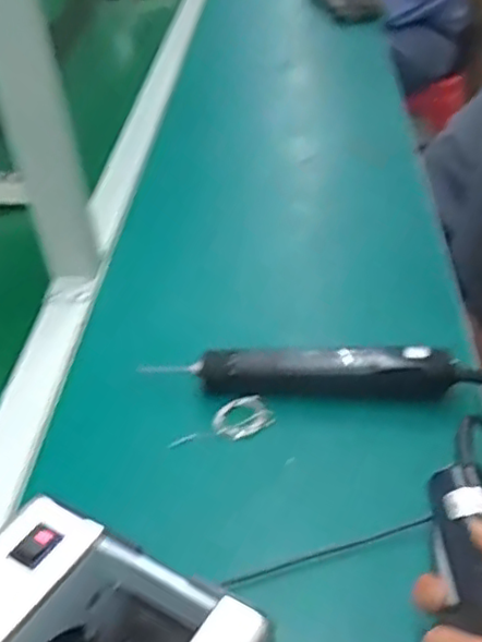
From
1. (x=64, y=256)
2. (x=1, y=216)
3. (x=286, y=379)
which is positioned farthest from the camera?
(x=1, y=216)

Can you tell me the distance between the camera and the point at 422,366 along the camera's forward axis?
21.06 inches

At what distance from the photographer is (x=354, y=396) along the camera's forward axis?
54.9cm

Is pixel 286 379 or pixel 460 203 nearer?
pixel 286 379

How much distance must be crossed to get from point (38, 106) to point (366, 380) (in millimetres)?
356

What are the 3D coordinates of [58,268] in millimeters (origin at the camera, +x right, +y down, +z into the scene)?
(-174, -49, 696)

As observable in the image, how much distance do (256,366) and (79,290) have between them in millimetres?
223

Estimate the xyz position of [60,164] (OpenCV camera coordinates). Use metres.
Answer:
(-0.158, -0.137, 0.644)

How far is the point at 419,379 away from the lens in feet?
1.760

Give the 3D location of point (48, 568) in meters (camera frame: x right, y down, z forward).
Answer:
(-0.078, 0.101, 0.286)

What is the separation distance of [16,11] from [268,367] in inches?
13.03

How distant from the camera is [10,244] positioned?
867 millimetres

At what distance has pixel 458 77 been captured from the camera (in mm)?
1935

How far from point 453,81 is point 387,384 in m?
1.663

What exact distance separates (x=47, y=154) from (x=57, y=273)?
0.117m

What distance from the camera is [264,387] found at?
0.558 m

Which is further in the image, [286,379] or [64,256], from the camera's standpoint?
[64,256]

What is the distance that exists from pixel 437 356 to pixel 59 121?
0.376 m

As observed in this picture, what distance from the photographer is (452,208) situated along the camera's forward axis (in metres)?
0.893

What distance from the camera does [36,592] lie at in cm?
28.0

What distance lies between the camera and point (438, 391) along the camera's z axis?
0.536 metres

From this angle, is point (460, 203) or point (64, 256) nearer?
point (64, 256)

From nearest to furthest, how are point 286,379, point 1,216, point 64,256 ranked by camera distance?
point 286,379 < point 64,256 < point 1,216
